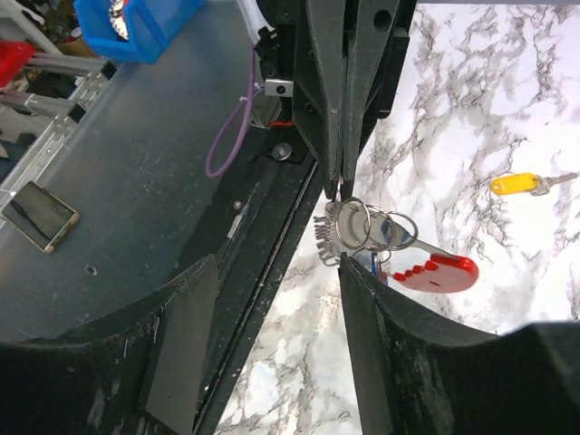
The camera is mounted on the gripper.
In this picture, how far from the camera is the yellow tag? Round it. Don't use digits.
sixteen inches
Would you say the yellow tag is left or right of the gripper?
right
